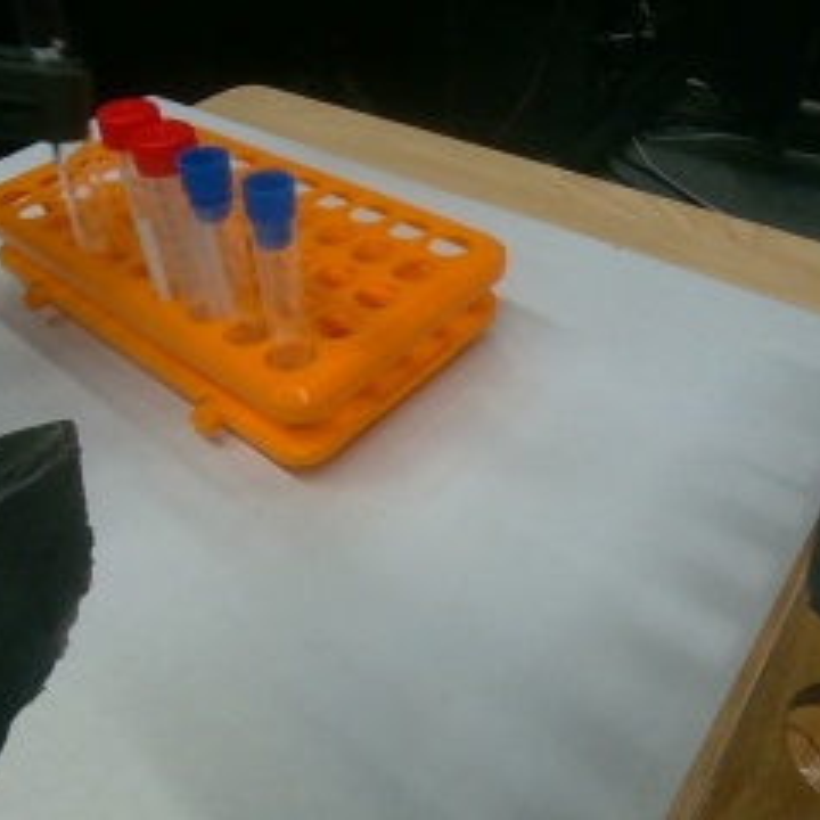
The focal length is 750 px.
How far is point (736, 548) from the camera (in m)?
0.245
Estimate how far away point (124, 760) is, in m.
0.209
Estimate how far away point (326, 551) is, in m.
0.256
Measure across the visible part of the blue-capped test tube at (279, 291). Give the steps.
Physical span ~ 6.6 cm
Edges: (267, 171), (287, 368)
Span in the image = sqrt((287 - 267)**2 + (368 - 171)**2) = 198 px
